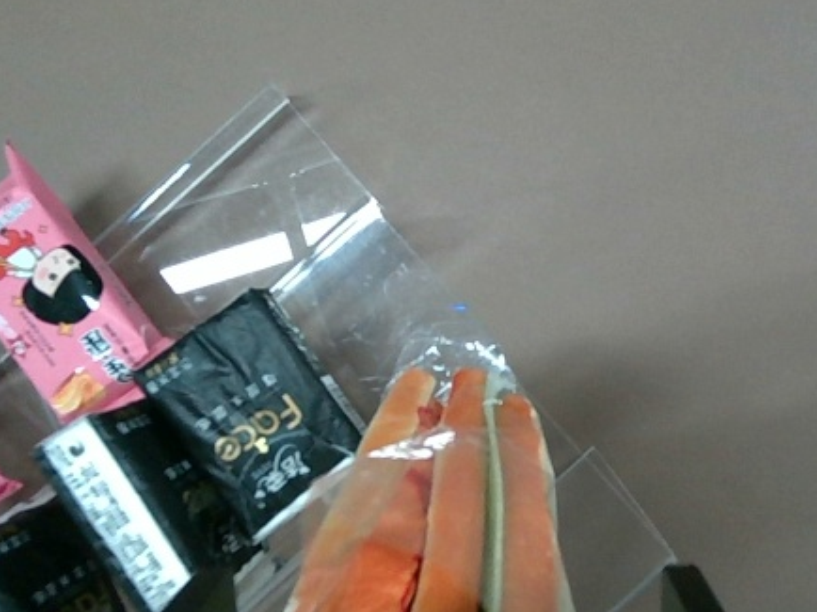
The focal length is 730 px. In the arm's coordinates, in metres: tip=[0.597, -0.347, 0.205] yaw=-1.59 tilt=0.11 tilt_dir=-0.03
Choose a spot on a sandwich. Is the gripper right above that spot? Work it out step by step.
Sandwich: pixel (439, 531)
Where the gripper would land: (455, 574)
Error right in the picture ~ -0.002 m
Error up in the picture ~ 0.011 m
Picture right, in the arm's axes = (cos(yaw), sin(yaw)) = (cos(-1.59), sin(-1.59)) = (-0.019, -1.000)
Picture up, in the arm's axes = (-sin(yaw), cos(yaw)) = (1.000, -0.019)
Move = error right * picture right + error up * picture up = -0.002 * (-0.019, -1.000) + 0.011 * (1.000, -0.019) = (0.011, 0.002) m
New position = tip + move = (0.597, -0.347) + (0.011, 0.002) = (0.608, -0.345) m
Length of the move = sqrt(0.011**2 + 0.002**2) = 0.011 m
Lined up (within 0.02 m)? 0.011 < 0.02, so yes
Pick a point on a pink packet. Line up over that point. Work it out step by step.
Pink packet: pixel (40, 279)
Where the gripper would land: (455, 574)
Error right in the picture ~ -0.179 m
Error up in the picture ~ 0.073 m
Picture right, in the arm's axes = (cos(yaw), sin(yaw)) = (cos(-1.59), sin(-1.59)) = (-0.019, -1.000)
Picture up, in the arm's axes = (-sin(yaw), cos(yaw)) = (1.000, -0.019)
Move = error right * picture right + error up * picture up = -0.179 * (-0.019, -1.000) + 0.073 * (1.000, -0.019) = (0.076, 0.178) m
New position = tip + move = (0.597, -0.347) + (0.076, 0.178) = (0.673, -0.169) m
Length of the move = sqrt(0.076**2 + 0.178**2) = 0.194 m
Lined up before moving (within 0.02 m)? 0.194 >= 0.02, so no
